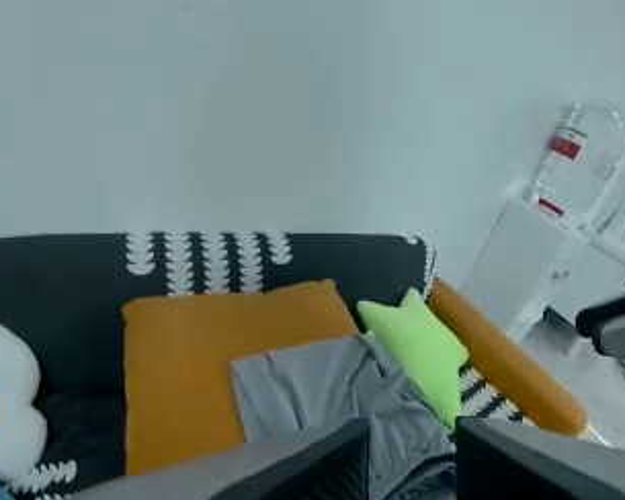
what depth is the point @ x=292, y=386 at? 349 millimetres
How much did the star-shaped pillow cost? Can't tell from the photo.
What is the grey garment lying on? It is lying partly on the orange-brown cushion on the sofa.
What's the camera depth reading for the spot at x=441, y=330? 712 millimetres
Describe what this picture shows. A dark sofa with a white leaf-like pattern stands against a pale wall, holding an orange-brown cushion, a green star-shaped pillow and a crumpled piece of grey fabric, with a clear plastic bottle on a white surface to the right.
